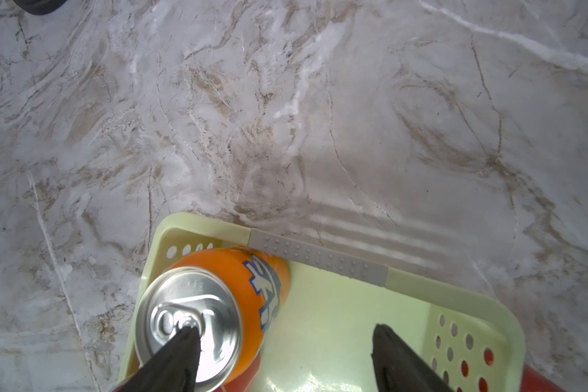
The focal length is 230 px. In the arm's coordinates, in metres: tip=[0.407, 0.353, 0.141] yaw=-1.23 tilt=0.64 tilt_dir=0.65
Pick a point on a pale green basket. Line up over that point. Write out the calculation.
Pale green basket: pixel (459, 293)
Going straight down, the gripper lands at: (316, 286)
Offset right in the picture ≈ 0.079 m
Offset up in the picture ≈ 0.013 m, after correcting for the viewing angle (in raw pixels, the point is below the landing spot)
Picture right, in the arm's axes = (cos(yaw), sin(yaw)) = (cos(-1.23), sin(-1.23)) = (0.334, -0.942)
Picture up, in the arm's axes = (-sin(yaw), cos(yaw)) = (0.942, 0.334)
Move = offset right × picture right + offset up × picture up = 0.079 × (0.334, -0.942) + 0.013 × (0.942, 0.334) = (0.039, -0.070) m
Target = tip + move = (0.407, 0.353) + (0.039, -0.070) = (0.446, 0.283) m
Length of the move = √(0.039² + (-0.070)²) = 0.080 m
Already lined up (within 0.02 m)? 0.080 ≥ 0.02, so no
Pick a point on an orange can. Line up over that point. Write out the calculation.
Orange can: pixel (211, 307)
Going straight down, the gripper lands at: (316, 286)
Offset right in the picture ≈ -0.037 m
Offset up in the picture ≈ 0.008 m, after correcting for the viewing angle (in raw pixels, the point is below the landing spot)
Picture right, in the arm's axes = (cos(yaw), sin(yaw)) = (cos(-1.23), sin(-1.23)) = (0.334, -0.942)
Picture up, in the arm's axes = (-sin(yaw), cos(yaw)) = (0.942, 0.334)
Move = offset right × picture right + offset up × picture up = -0.037 × (0.334, -0.942) + 0.008 × (0.942, 0.334) = (-0.005, 0.038) m
Target = tip + move = (0.407, 0.353) + (-0.005, 0.038) = (0.402, 0.391) m
Length of the move = √((-0.005)² + 0.038²) = 0.038 m
Already lined up (within 0.02 m)? 0.038 ≥ 0.02, so no
